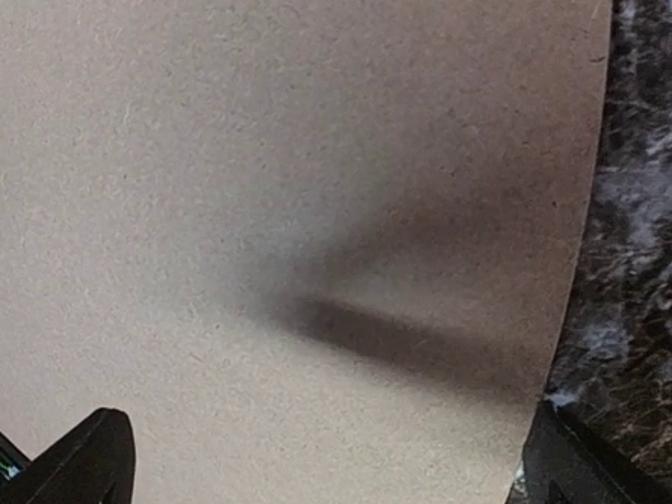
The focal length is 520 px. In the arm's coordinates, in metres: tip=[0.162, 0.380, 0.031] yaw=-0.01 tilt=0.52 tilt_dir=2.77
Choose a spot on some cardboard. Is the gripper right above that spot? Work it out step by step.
Cardboard: pixel (258, 77)
Where the gripper would land: (372, 387)
Offset right in the picture ~ -0.027 m
Offset up in the picture ~ 0.068 m
Picture right, in the arm's axes = (cos(yaw), sin(yaw)) = (cos(-0.01), sin(-0.01)) = (1.000, -0.010)
Picture up, in the arm's axes = (-sin(yaw), cos(yaw)) = (0.010, 1.000)
Move = offset right * picture right + offset up * picture up = -0.027 * (1.000, -0.010) + 0.068 * (0.010, 1.000) = (-0.026, 0.068) m
Target = tip + move = (0.162, 0.380) + (-0.026, 0.068) = (0.136, 0.448) m
Distance to move = sqrt((-0.026)**2 + 0.068**2) = 0.073 m
Lined up (within 0.02 m)? 0.073 >= 0.02, so no
